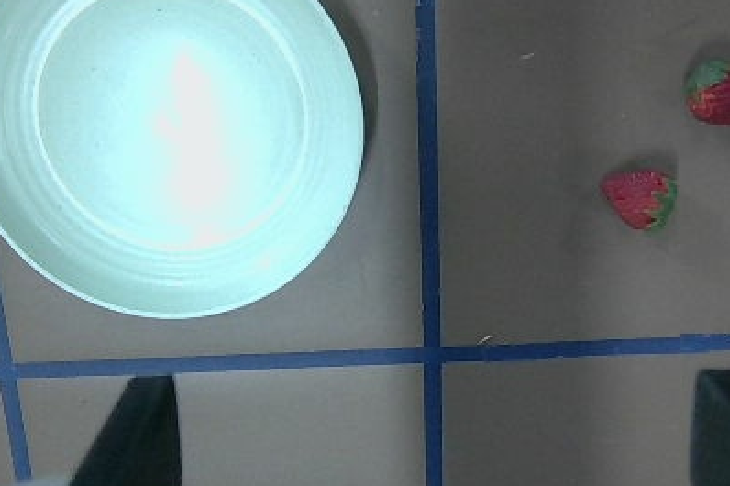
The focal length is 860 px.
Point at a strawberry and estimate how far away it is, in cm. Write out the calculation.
Location: (641, 195)
Opposite edges: (609, 199), (674, 199)
Size in pixels = 674 - 609 = 65 px
True size ≈ 3.1 cm
Distance = focal length · true size / size in pixels = 860 · 3.1 / 65 = 41.0 cm
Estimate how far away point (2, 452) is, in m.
0.494
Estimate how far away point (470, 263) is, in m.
0.462
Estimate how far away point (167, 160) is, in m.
0.440
